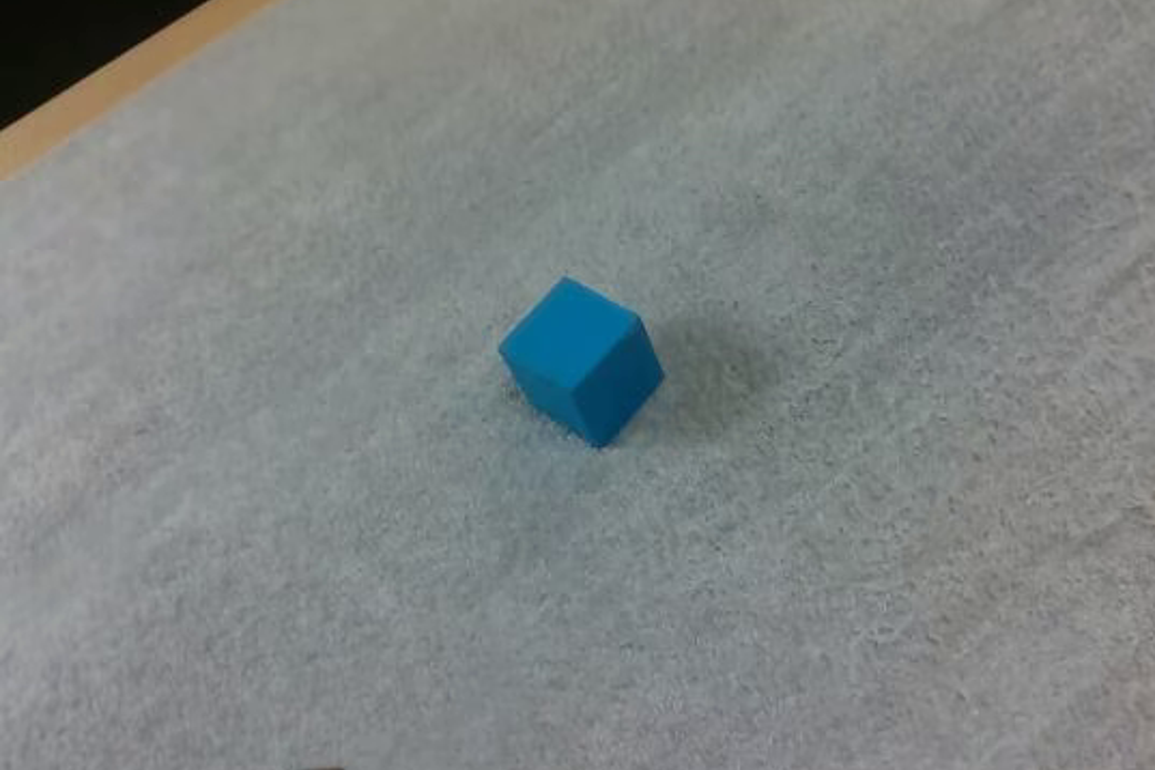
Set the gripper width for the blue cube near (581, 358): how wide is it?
approx. 5.3 cm
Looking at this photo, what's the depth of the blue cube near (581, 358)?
approx. 47.4 cm
